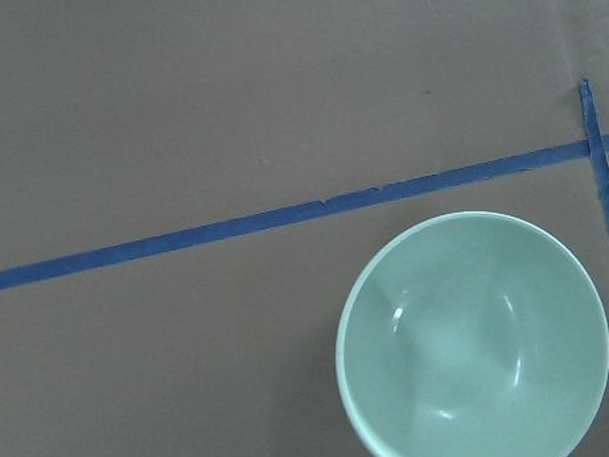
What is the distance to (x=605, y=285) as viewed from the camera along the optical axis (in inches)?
10.83

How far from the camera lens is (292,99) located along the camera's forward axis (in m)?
0.264

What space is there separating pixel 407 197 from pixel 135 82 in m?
0.126

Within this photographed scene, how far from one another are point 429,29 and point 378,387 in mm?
155

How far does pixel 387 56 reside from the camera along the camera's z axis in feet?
0.877

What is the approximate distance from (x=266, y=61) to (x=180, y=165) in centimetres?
5.8

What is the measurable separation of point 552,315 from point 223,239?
5.59 inches

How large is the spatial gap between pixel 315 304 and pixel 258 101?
90mm

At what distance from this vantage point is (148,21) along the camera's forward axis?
0.263 m

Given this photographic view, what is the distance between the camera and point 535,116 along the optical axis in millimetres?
271

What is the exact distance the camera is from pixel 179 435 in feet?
0.843

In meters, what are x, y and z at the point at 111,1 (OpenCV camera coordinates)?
(-0.081, -0.095, 0.262)

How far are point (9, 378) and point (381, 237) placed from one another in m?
0.166

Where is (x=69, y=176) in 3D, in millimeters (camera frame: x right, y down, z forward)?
(-97, -22, 257)

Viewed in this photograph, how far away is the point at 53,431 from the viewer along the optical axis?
0.834 feet

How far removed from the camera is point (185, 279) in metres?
0.260

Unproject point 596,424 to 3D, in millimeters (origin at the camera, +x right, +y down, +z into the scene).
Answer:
(134, 90, 277)

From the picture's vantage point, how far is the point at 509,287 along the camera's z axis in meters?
0.259
